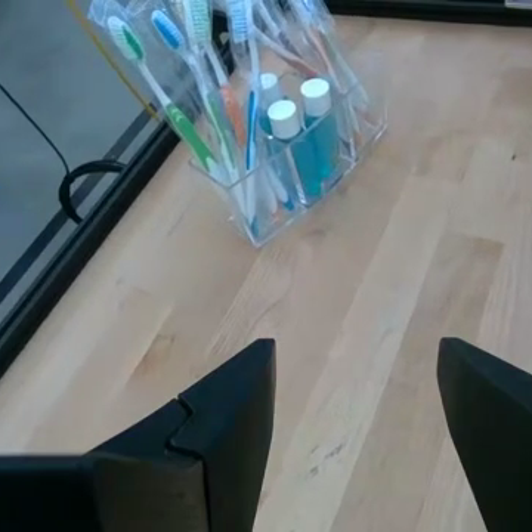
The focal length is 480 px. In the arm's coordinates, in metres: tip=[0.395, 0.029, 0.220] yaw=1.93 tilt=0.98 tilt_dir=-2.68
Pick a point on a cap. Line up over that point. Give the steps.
Cap: pixel (284, 117)
Where the gripper would land: (385, 514)
Offset right in the picture: about -0.050 m
Offset up in the picture: about 0.258 m
Picture right, in the arm's axes = (cos(yaw), sin(yaw)) = (cos(1.93), sin(1.93)) = (-0.352, 0.936)
Picture up, in the arm's axes = (-sin(yaw), cos(yaw)) = (-0.936, -0.352)
Move = offset right * picture right + offset up * picture up = -0.050 * (-0.352, 0.936) + 0.258 * (-0.936, -0.352) = (-0.224, -0.138) m
Goal = tip + move = (0.395, 0.029) + (-0.224, -0.138) = (0.171, -0.109) m
Distance to move = sqrt((-0.224)^2 + (-0.138)^2) = 0.263 m
Lined up to begin with (within 0.02 m)? 0.263 >= 0.02, so no
